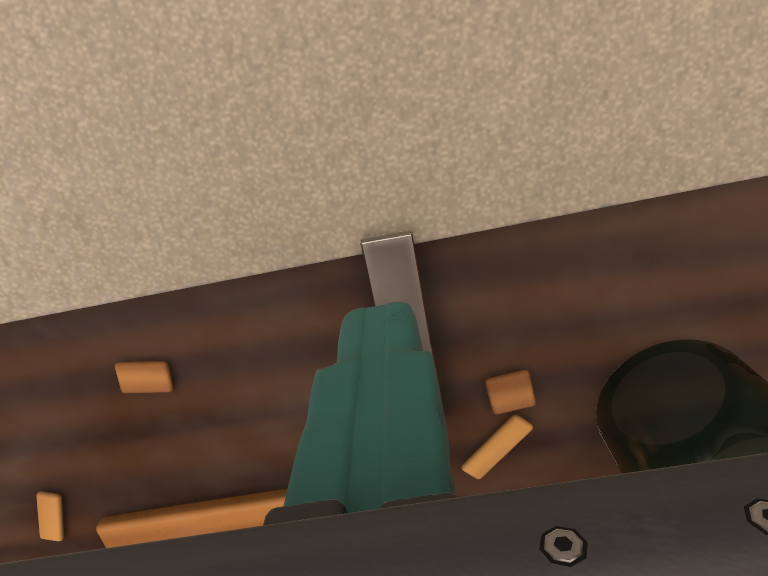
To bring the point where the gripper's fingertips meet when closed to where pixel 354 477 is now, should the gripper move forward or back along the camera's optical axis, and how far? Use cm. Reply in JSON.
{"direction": "back", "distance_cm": 6.4}

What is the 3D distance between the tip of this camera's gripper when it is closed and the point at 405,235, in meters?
0.054

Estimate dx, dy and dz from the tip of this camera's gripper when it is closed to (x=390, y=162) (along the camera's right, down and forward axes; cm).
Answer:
(0.2, -5.9, 3.5)

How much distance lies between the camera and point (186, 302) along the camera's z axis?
0.223 metres

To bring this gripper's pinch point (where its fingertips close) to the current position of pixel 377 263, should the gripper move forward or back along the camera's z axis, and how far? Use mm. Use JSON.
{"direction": "forward", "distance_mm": 46}

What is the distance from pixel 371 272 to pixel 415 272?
0.055ft

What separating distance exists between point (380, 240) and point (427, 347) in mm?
50

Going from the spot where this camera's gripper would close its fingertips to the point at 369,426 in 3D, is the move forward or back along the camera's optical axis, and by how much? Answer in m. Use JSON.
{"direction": "back", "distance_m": 0.053}

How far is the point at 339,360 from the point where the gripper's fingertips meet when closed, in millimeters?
30

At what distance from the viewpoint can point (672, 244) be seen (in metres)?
0.210

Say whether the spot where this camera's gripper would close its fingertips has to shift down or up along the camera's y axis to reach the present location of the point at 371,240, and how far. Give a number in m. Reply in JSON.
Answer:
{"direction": "up", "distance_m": 0.031}

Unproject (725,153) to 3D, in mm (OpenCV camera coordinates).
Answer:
(121, -48, 185)

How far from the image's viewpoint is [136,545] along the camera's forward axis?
0.067 meters

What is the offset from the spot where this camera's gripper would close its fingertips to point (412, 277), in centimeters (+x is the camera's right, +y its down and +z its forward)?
(1.1, -1.8, 4.9)

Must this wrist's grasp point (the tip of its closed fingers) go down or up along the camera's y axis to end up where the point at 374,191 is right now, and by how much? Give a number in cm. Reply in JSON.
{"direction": "up", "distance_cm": 4.9}

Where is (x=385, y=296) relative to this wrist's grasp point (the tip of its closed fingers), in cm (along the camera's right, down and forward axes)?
(0.1, -1.0, 5.2)

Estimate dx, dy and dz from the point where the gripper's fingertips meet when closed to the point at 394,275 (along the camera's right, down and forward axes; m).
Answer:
(0.004, -0.018, 0.048)

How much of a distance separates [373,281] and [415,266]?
0.057ft

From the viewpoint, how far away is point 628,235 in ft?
0.684

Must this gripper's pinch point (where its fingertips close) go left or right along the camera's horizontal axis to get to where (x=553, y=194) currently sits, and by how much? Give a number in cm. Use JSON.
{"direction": "right", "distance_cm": 6.2}
